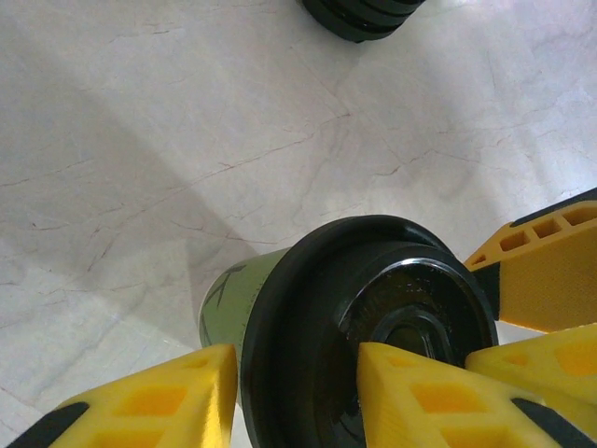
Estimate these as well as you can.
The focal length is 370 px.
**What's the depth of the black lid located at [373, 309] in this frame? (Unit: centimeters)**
Depth: 9.4 cm.

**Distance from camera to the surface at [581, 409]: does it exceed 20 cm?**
No.

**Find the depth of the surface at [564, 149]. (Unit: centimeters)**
It's 39.6 cm away.

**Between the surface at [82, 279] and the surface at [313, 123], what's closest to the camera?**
The surface at [82, 279] is closest.

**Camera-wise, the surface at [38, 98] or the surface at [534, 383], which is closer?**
the surface at [534, 383]

